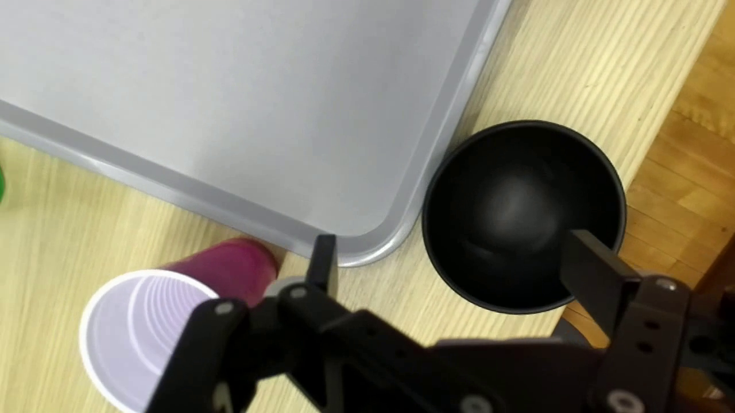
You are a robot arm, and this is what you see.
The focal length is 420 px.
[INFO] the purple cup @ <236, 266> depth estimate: 27.1 cm
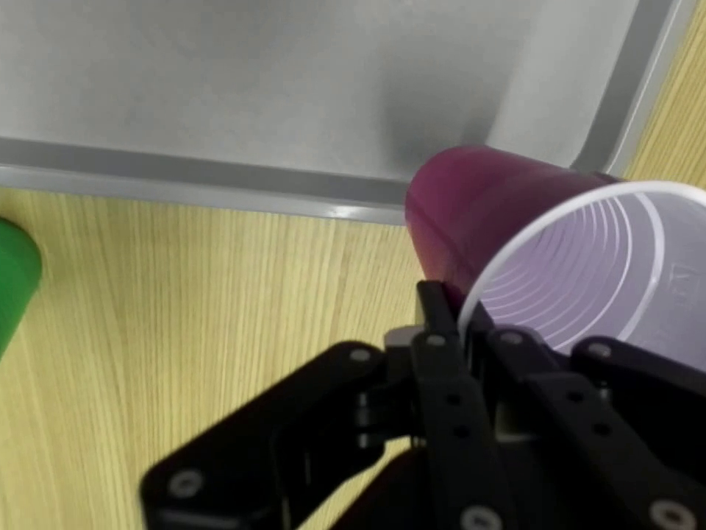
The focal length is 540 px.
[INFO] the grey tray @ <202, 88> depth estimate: 26.2 cm
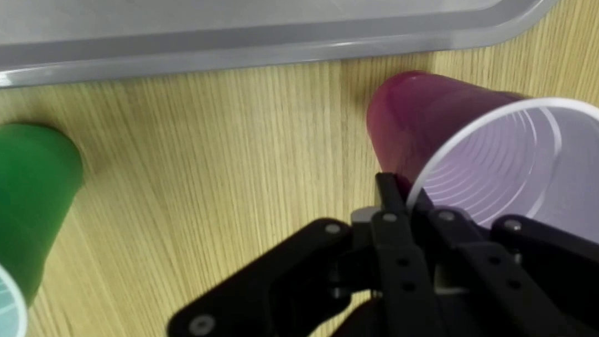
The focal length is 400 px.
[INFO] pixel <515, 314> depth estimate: 7.7 cm
